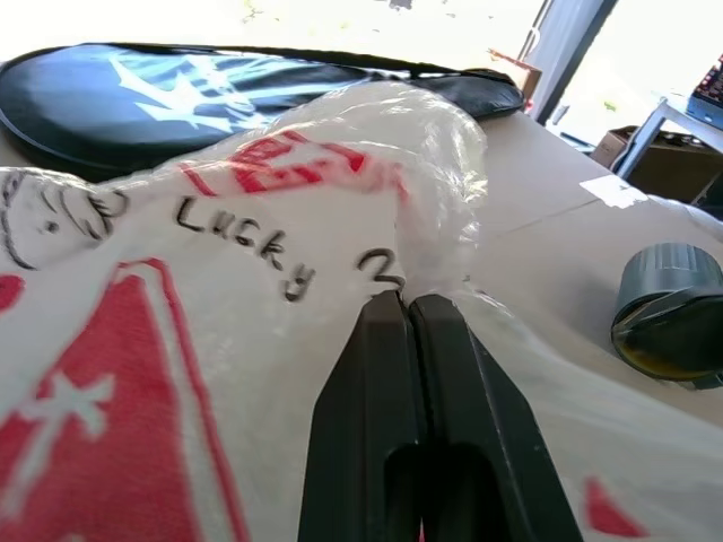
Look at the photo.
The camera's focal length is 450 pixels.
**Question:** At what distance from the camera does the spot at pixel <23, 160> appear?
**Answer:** Around 32.3 centimetres

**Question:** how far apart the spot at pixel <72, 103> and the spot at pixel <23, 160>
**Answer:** Around 6.6 centimetres

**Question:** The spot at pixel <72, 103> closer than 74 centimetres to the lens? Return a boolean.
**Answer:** True

